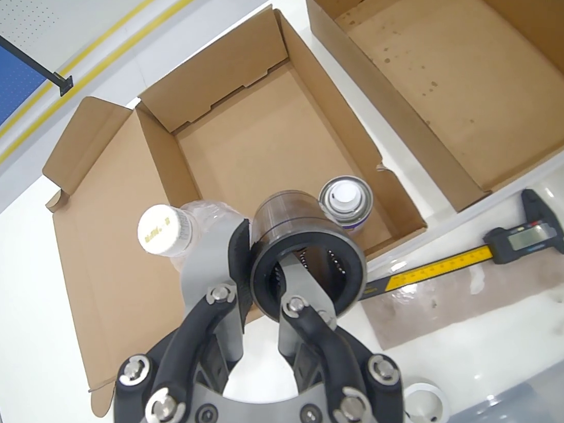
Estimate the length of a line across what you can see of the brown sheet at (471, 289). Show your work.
Physical span ≈ 4.9 cm
Endpoints: (464, 269), (480, 314)
Span in the image = √((480 − 464)² + (314 − 269)²) = 48 px
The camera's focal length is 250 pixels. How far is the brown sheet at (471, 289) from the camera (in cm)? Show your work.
Distance from the camera = focal length × physical span ÷ span in the image = 250 × 4.9 ÷ 48 = 25.5 cm
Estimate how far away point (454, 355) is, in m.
0.24
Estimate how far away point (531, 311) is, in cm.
22.9
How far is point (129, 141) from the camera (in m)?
0.33
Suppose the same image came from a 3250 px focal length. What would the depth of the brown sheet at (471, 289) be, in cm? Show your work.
Distance from the camera = focal length × physical span ÷ span in the image = 3250 × 4.9 ÷ 48 = 331.8 cm
